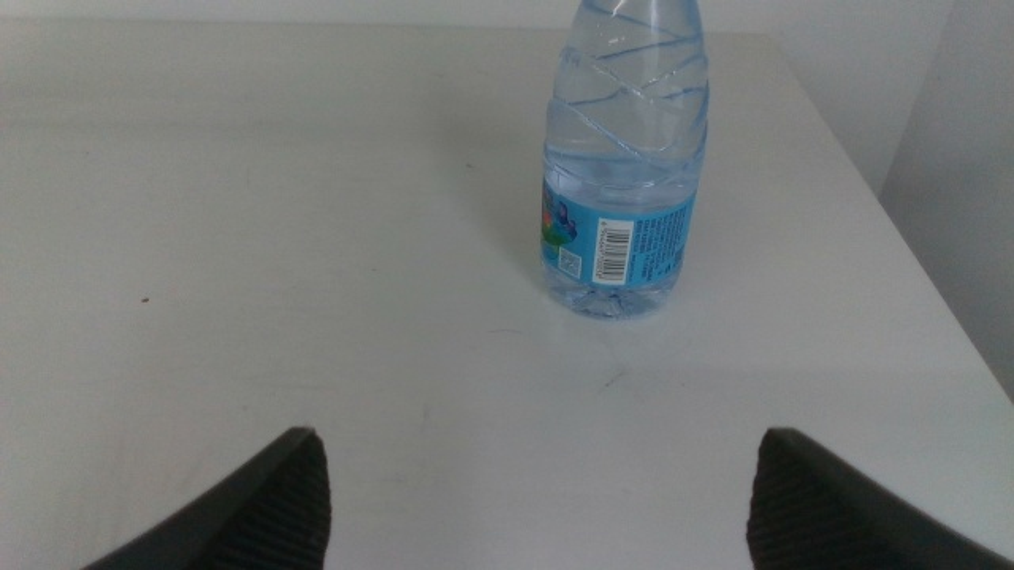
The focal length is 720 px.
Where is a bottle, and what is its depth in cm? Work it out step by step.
Position in the image: (628, 103)
Edges: (544, 154), (702, 161)
Apparent span = √((702 - 544)² + (161 - 154)²) = 158 px
Physical span ≈ 6.0 cm
Depth = focal length × physical span / apparent span = 720 × 6.0 / 158 = 27.3 cm
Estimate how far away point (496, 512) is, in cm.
24.5
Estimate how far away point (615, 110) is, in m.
0.253
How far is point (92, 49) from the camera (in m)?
0.530
